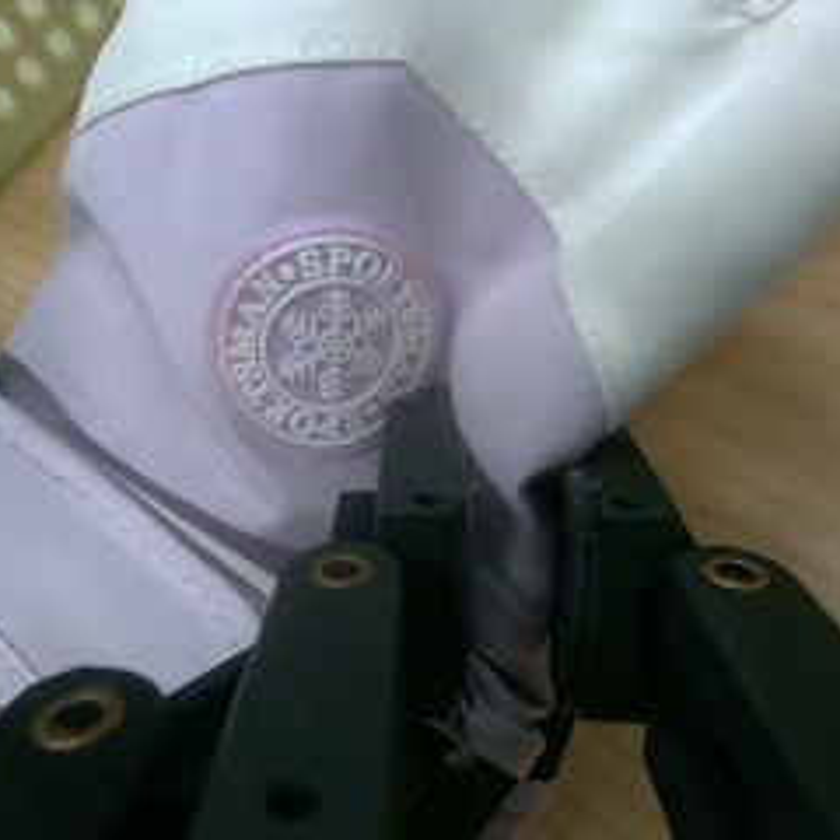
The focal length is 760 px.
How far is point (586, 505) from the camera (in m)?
0.079
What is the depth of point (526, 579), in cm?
9.1
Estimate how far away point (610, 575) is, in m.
0.076
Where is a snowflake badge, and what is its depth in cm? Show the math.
Pixel: (323, 320)
Opposite edges: (218, 341), (435, 341)
Apparent size = 435 − 218 = 217 px
Physical size ≈ 2.4 cm
Distance = focal length × physical size ÷ apparent size = 760 × 2.4 ÷ 217 = 8.4 cm
